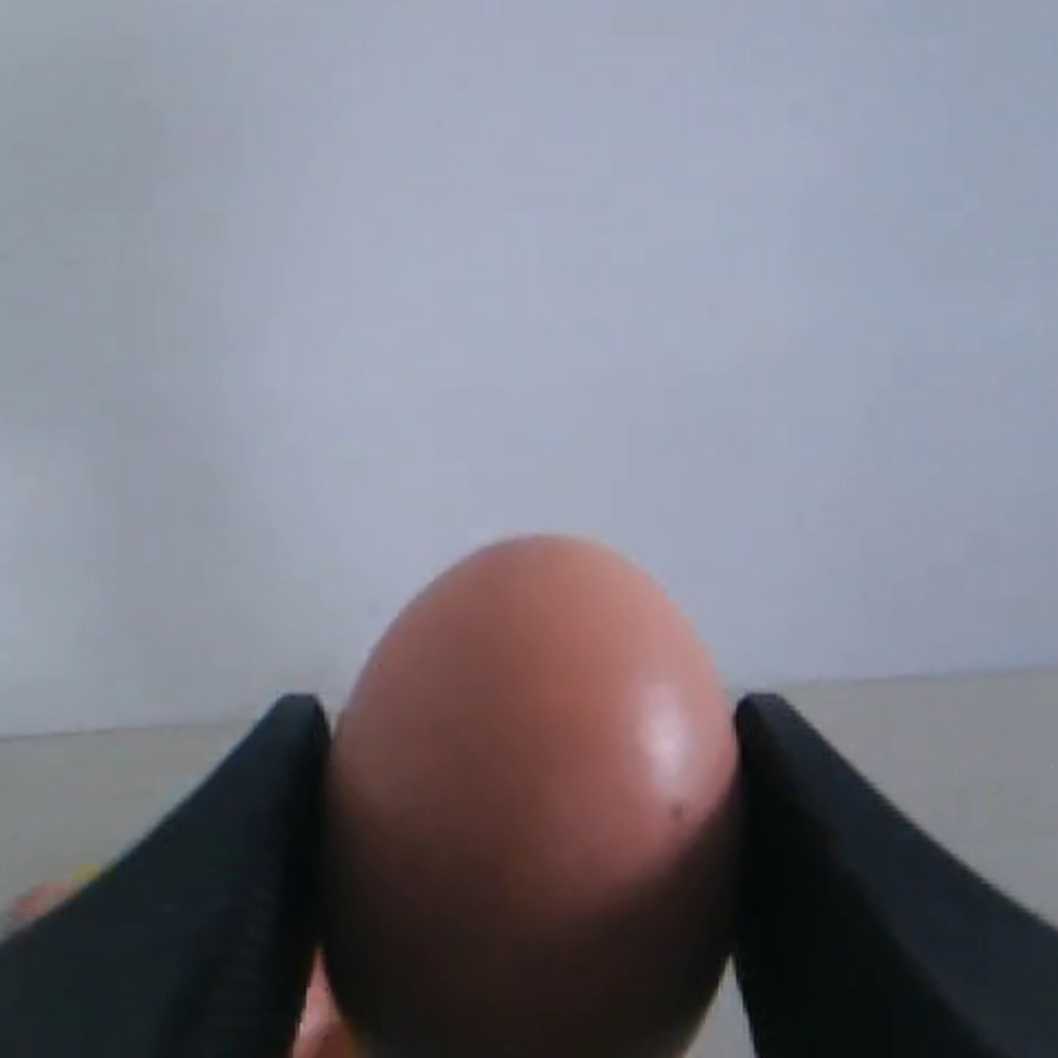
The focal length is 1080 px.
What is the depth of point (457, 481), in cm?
55.7
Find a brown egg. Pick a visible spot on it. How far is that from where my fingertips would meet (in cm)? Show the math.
Where the fingertips would meet: at (532, 771), depth ≈ 12.0 cm
Brown egg: at (532, 787), depth ≈ 9.1 cm
Ahead = object depth − fingertip depth = 9.1 − 12.0 = -2.9 cm
Right of the fingertips ≈ 0.0 cm
Down from the fingertips ≈ -0.6 cm
Total distance = √(ahead² + right² + down²) = √((-2.9)² + 0.0² + (-0.6)²) = 3.0 cm
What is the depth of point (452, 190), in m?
0.49
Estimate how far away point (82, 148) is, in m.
0.48
